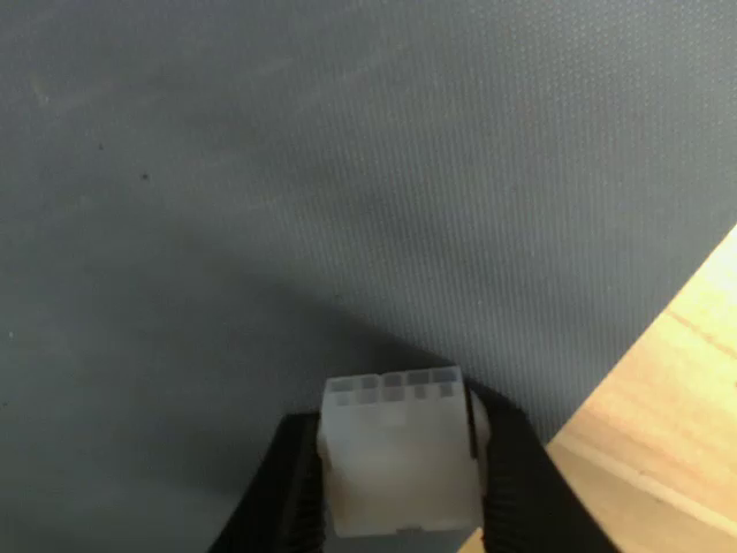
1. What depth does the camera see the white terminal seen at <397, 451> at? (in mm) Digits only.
109
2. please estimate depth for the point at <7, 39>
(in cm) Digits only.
9.9
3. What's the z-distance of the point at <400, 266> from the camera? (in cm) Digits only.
11.2
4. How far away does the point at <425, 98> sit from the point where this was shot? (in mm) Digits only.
101
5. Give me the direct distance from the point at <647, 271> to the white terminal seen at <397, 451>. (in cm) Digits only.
4.8
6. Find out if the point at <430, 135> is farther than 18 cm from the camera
Nope.
